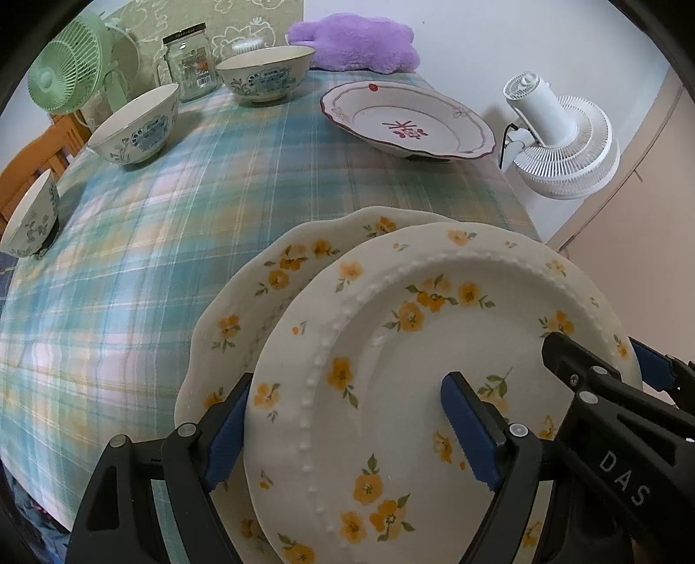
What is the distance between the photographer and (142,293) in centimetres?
15.0

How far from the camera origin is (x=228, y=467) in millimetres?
70

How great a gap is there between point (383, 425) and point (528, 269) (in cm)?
10.9

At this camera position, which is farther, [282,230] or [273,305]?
[282,230]

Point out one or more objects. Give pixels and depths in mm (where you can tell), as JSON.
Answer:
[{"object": "bench", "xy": [152, 260], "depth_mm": 161}, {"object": "jar", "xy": [191, 60]}, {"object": "plush toy", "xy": [357, 40]}, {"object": "table", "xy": [129, 260], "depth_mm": 160}]

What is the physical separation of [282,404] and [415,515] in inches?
3.35

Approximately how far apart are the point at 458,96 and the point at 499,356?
63.3cm

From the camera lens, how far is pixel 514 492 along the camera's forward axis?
0.044 meters

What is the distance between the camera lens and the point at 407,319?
0.125 meters

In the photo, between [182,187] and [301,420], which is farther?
[182,187]

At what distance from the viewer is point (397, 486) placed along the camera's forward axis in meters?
0.102

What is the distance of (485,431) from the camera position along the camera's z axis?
0.070 meters

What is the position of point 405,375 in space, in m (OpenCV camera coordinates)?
(0.026, 0.034, 0.120)

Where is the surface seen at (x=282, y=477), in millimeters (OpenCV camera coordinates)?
(-24, 62, 78)

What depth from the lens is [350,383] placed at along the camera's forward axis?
0.110 metres

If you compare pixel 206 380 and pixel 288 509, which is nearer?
pixel 288 509

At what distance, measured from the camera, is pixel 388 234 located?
126mm

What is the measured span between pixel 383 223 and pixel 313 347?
0.078m
